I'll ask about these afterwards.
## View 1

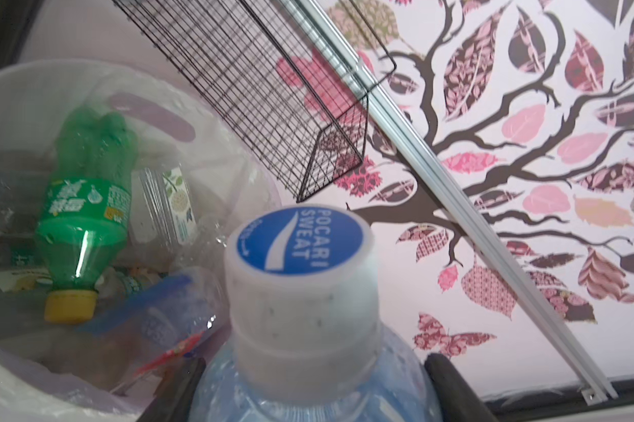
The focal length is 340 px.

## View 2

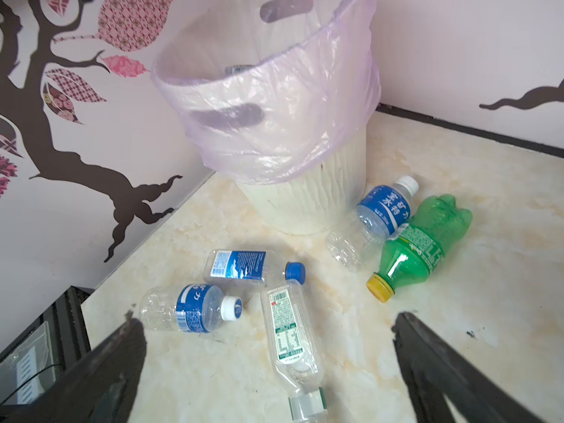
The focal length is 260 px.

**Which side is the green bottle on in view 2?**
right

